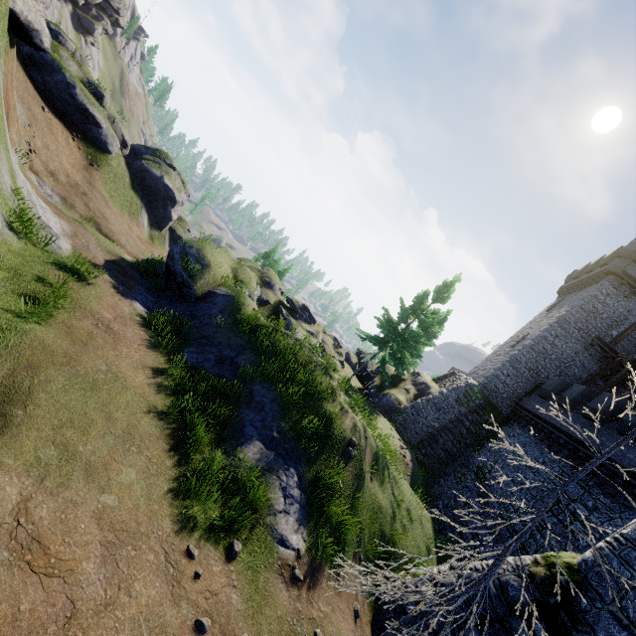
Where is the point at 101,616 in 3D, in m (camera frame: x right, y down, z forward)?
(-3.10, 4.29, 4.57)

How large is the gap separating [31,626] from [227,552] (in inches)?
136

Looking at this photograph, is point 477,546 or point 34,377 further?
point 477,546

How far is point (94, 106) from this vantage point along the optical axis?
71.4 feet

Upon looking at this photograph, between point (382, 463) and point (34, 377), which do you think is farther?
point (382, 463)

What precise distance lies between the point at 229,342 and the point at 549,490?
18.1 metres

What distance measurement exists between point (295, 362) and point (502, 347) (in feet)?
96.5

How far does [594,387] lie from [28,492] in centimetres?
3344

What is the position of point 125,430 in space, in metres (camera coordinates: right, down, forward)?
(-4.52, 2.65, 7.48)

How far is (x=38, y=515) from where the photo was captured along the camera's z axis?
4.97 m

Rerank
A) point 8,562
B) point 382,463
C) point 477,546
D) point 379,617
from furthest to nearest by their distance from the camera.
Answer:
point 477,546, point 382,463, point 379,617, point 8,562

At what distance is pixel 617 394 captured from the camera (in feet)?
81.1

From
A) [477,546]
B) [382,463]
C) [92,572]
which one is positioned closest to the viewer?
[92,572]

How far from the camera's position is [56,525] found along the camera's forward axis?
5035 mm

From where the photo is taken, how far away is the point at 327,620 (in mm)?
7105

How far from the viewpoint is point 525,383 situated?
26625mm

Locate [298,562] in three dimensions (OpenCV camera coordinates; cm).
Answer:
(-46, 583, 756)

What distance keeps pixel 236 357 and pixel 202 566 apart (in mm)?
7069

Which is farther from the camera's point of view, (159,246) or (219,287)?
(159,246)

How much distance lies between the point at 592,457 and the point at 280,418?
53.2 feet

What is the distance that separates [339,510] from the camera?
9.12 m

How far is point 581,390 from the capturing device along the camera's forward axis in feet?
65.8

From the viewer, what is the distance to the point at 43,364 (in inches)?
289
